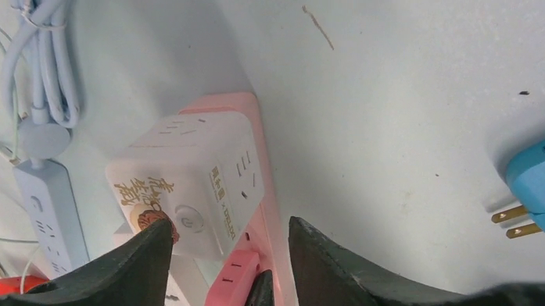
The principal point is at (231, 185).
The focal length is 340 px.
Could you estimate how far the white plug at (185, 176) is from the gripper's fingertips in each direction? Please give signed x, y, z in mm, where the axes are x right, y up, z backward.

(-18, 21, 10)

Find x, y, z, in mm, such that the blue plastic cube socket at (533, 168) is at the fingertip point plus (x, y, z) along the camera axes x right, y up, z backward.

(134, 25, 3)

